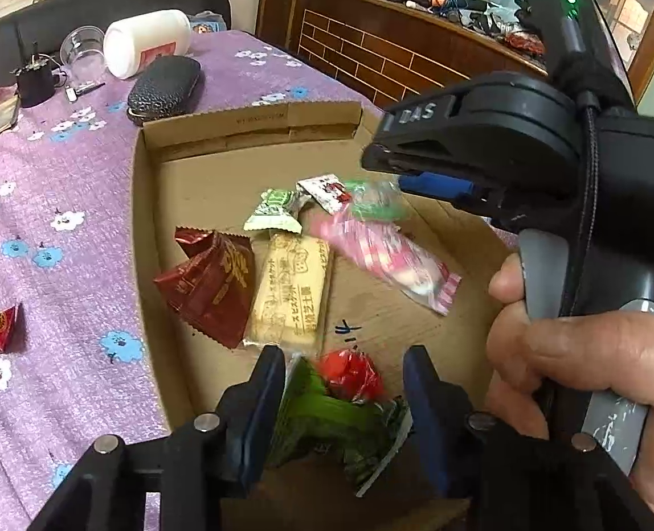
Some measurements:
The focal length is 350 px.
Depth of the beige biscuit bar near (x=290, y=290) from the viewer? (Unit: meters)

0.188 m

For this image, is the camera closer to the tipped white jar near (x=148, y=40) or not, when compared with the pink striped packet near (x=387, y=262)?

no

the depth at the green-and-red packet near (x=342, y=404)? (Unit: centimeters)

12.6 cm

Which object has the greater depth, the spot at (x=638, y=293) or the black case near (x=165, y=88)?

the black case near (x=165, y=88)

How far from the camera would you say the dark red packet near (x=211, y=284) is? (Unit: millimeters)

161 mm

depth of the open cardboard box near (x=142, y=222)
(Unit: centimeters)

18.6 cm

